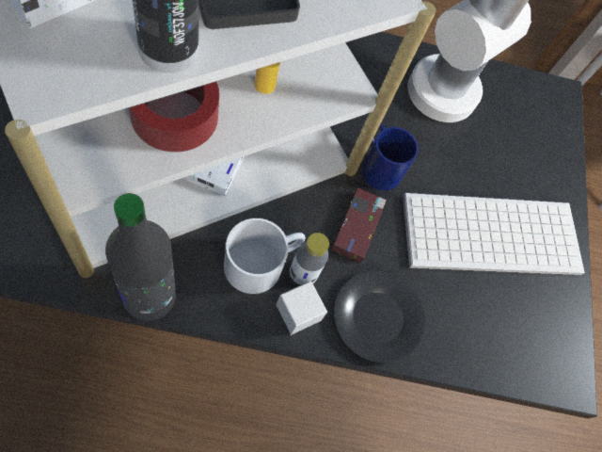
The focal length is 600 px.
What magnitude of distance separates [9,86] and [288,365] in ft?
4.422

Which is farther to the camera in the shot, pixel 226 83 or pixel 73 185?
pixel 226 83

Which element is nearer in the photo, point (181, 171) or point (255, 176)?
point (181, 171)

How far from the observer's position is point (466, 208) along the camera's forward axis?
100.7 centimetres

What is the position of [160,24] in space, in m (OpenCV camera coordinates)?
(-0.124, -0.177, 0.528)

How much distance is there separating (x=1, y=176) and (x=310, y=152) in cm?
48.6

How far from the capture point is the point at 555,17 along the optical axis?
2.553 metres

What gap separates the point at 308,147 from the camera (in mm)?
1005

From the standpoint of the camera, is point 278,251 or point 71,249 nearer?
point 71,249

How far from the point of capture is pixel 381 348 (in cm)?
89.0

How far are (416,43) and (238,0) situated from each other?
22.2 centimetres

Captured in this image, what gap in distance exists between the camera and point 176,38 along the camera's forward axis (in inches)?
21.49

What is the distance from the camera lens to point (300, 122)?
0.806 m

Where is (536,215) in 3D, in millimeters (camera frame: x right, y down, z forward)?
(404, -19, 1023)

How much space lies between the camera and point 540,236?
1006 mm

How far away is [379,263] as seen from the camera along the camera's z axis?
95.7cm

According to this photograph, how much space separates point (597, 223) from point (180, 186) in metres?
1.750
